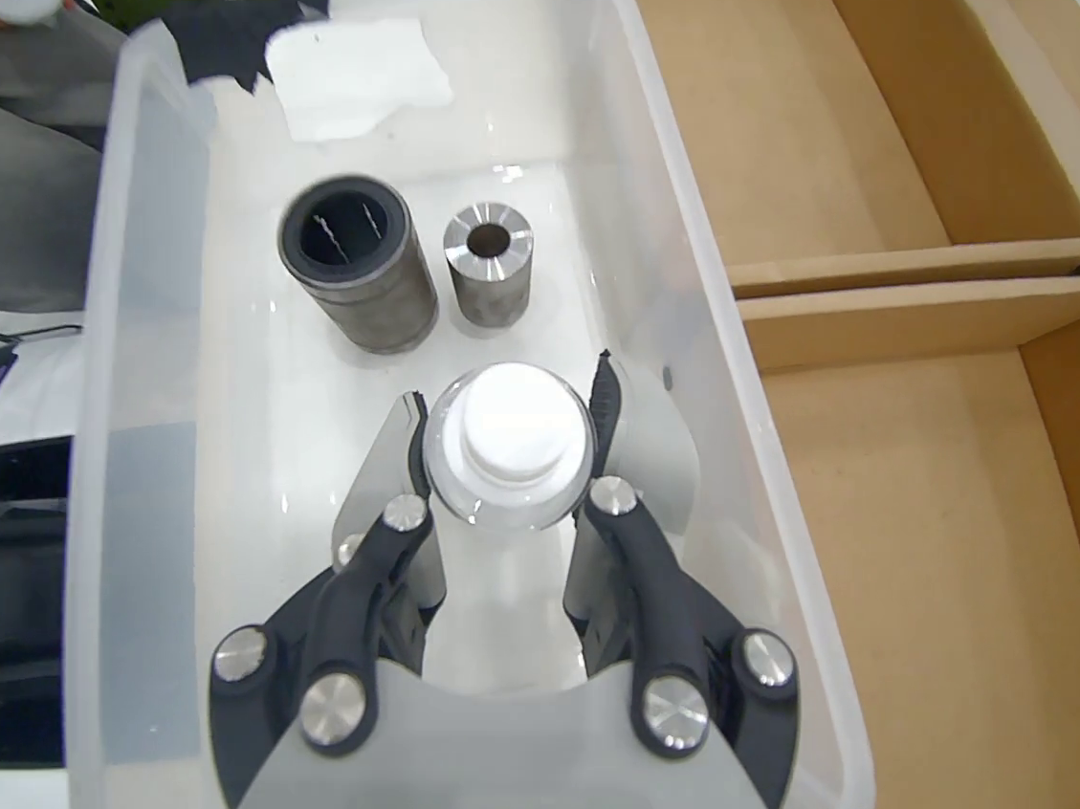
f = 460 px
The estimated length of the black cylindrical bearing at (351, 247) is 3.1 inches.
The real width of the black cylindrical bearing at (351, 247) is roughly 1.9 inches.
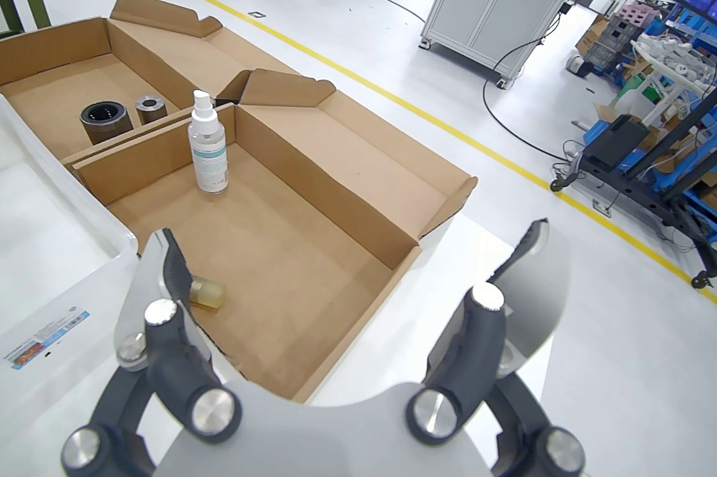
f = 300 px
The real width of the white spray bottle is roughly 1.5 inches.
